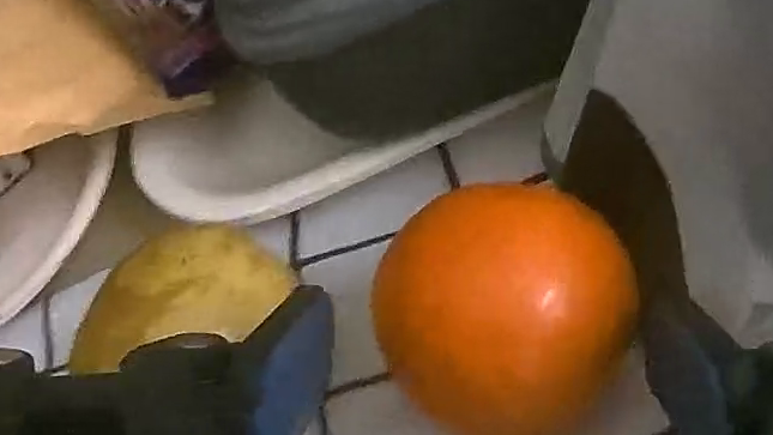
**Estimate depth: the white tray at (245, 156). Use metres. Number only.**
0.253

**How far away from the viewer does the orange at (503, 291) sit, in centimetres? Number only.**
15.3

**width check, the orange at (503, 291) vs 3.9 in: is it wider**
no

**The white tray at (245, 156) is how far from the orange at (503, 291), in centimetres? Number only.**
12.4

